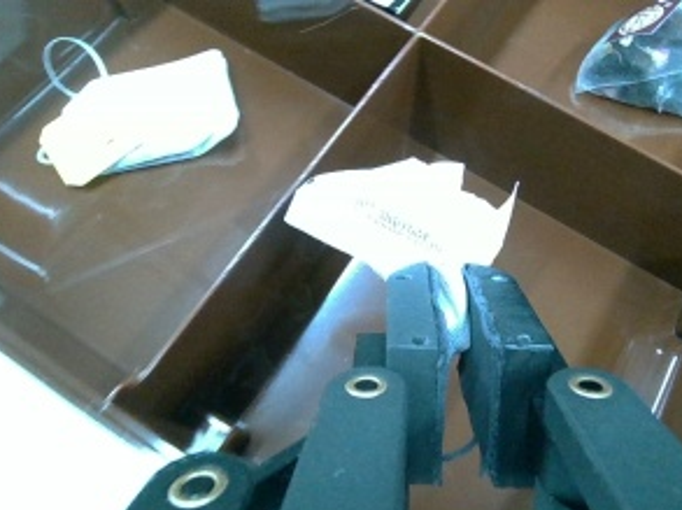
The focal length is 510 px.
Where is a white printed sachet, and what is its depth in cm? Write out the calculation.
Location: (147, 117)
Endpoints: (41, 139), (230, 92)
Apparent span = sqrt((230 - 41)^2 + (139 - 92)^2) = 195 px
Actual span: about 6.6 cm
Distance = focal length * actual span / apparent span = 510 * 6.6 / 195 = 17.3 cm
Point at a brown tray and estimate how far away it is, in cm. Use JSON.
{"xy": [143, 285], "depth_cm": 16.2}
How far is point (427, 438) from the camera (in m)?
0.077
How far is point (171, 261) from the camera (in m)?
0.165
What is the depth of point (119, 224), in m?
0.168
